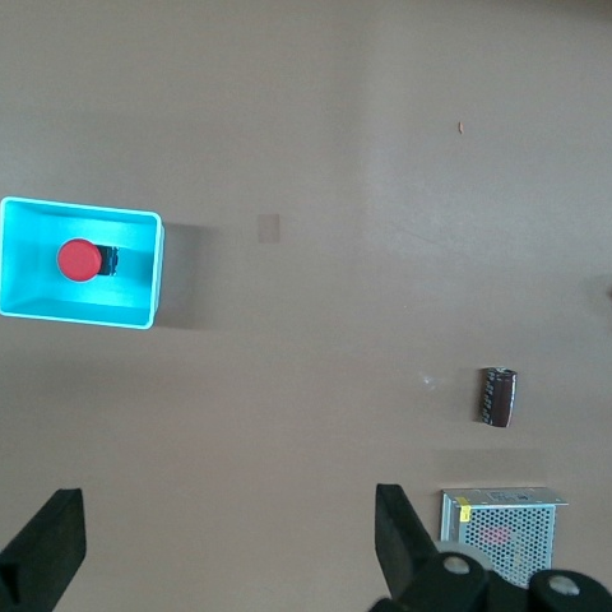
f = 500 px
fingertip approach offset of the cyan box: 12.3 in.
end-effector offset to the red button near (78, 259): Left 6.2 in, then up 3.3 in, then forward 11.4 in.
